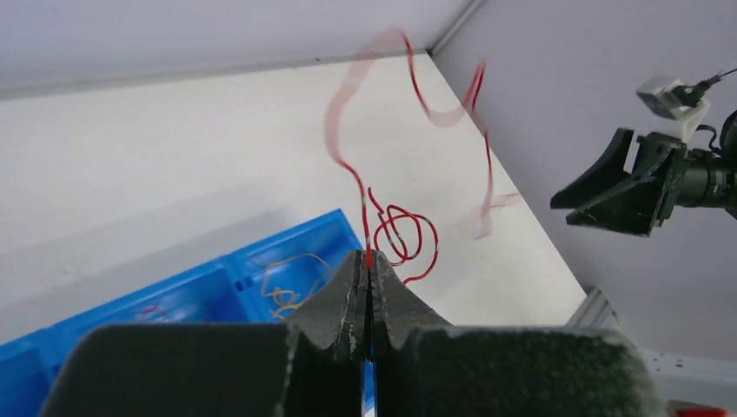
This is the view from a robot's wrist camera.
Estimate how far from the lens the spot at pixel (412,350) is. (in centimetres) 3.6
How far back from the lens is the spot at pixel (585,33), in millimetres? 749
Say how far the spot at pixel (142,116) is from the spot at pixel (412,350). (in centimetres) 60.7
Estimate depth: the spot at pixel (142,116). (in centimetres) 52.5
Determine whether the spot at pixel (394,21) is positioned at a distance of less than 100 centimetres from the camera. Yes
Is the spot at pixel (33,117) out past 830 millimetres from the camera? No
